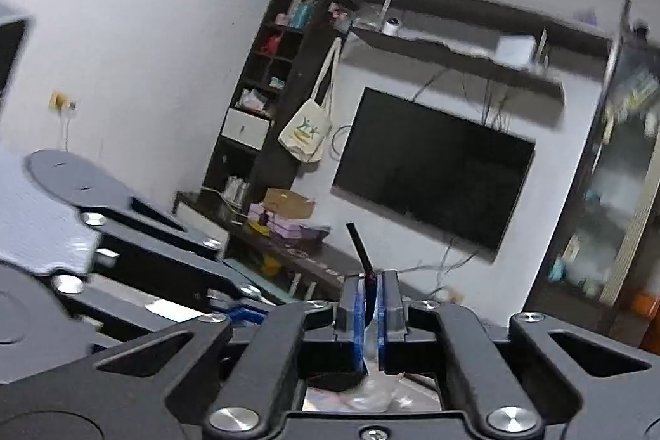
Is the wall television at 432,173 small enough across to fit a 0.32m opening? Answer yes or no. No
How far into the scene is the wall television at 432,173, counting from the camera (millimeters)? Its depth is about 2584mm.
